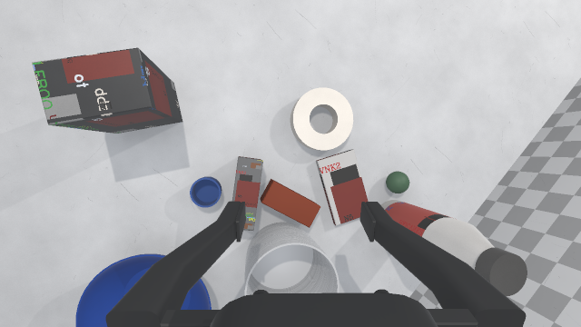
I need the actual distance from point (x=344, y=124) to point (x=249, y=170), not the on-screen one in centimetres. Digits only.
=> 12
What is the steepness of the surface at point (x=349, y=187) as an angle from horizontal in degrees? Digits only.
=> 0
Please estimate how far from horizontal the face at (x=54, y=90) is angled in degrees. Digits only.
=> 0
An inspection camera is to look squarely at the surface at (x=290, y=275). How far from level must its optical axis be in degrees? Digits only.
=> 90
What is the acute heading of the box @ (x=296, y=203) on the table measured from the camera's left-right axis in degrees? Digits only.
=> 29
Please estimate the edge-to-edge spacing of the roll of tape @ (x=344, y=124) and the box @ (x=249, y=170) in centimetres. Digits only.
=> 5
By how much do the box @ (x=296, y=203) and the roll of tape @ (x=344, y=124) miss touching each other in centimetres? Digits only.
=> 5
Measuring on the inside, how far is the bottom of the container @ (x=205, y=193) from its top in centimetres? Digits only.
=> 2
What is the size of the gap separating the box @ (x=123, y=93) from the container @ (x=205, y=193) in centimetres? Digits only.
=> 6
